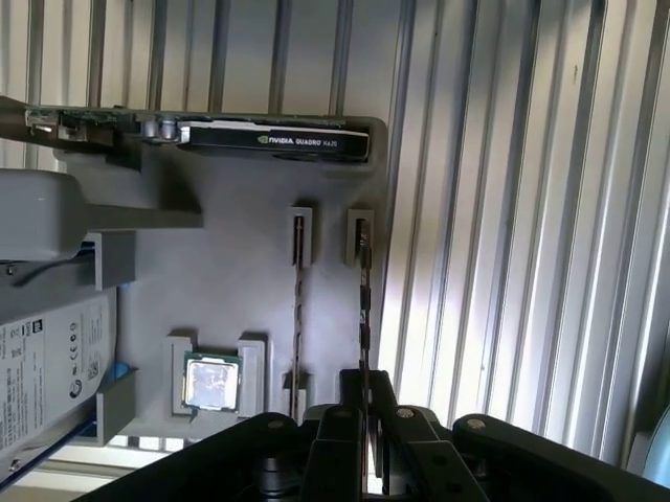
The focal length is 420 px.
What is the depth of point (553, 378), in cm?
27.7
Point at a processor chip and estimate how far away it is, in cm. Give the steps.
Pixel: (210, 375)
Edges: (184, 380), (239, 383)
Size in the image = sqrt((239 - 184)^2 + (383 - 380)^2) = 55 px
Physical size: about 3.5 cm
Depth = focal length * physical size / size in the image = 420 * 3.5 / 55 = 26.7 cm
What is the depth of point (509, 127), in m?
0.261
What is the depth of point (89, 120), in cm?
19.7
